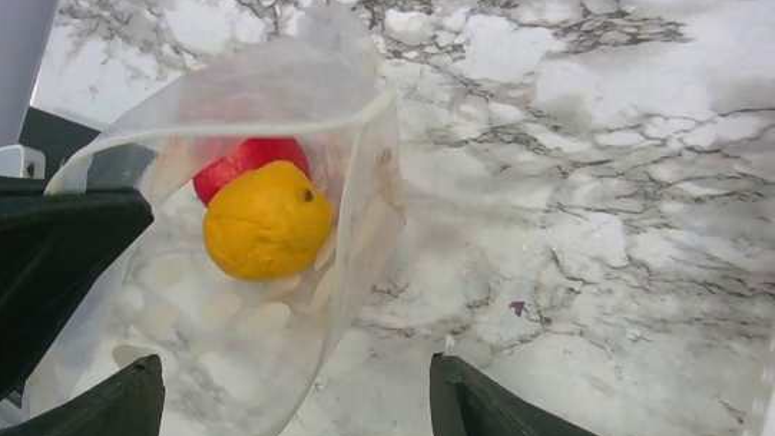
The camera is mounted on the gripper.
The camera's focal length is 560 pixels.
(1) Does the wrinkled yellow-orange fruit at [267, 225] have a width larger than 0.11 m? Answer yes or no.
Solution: No
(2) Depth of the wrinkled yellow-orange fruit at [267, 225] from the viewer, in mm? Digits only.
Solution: 299
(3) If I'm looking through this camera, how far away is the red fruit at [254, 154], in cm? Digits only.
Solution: 34.1
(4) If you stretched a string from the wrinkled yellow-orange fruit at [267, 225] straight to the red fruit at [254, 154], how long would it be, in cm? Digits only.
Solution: 6.6
